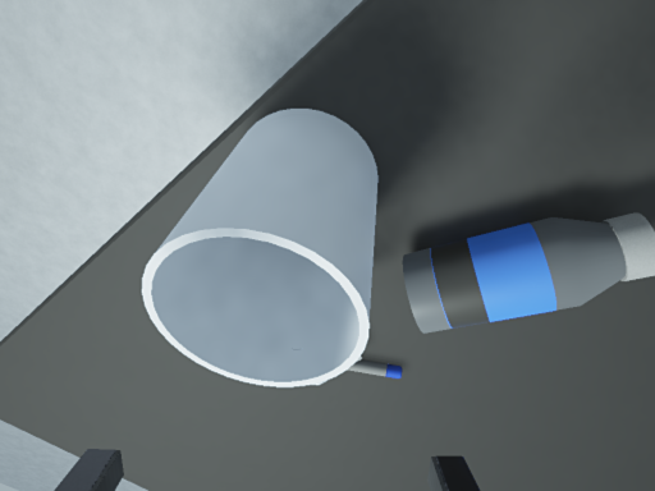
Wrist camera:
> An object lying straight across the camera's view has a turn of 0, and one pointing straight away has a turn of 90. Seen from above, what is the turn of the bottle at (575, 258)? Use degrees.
25 degrees
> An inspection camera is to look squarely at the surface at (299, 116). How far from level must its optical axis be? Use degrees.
0 degrees
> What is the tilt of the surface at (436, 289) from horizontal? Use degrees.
42 degrees
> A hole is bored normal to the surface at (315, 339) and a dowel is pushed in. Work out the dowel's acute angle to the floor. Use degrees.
0 degrees
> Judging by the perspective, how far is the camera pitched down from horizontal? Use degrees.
51 degrees
